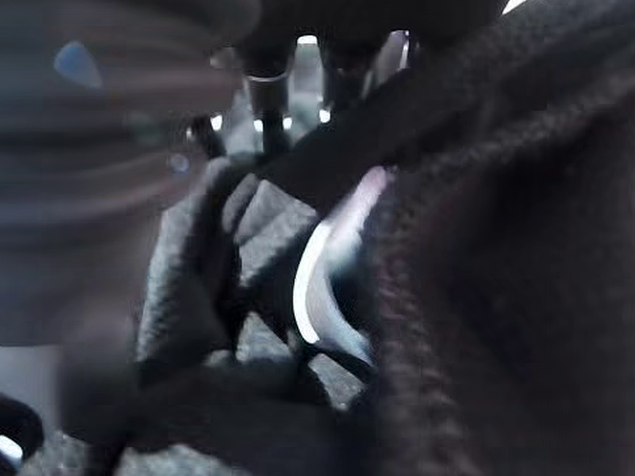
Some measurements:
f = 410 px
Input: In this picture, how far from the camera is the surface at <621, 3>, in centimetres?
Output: 8.1
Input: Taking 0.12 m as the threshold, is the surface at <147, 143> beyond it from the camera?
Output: No
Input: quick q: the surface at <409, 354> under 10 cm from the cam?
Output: Yes
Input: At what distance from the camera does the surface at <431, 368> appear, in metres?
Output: 0.049
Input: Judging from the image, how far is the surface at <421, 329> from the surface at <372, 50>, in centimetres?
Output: 6.6
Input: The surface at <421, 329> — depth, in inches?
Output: 2.1
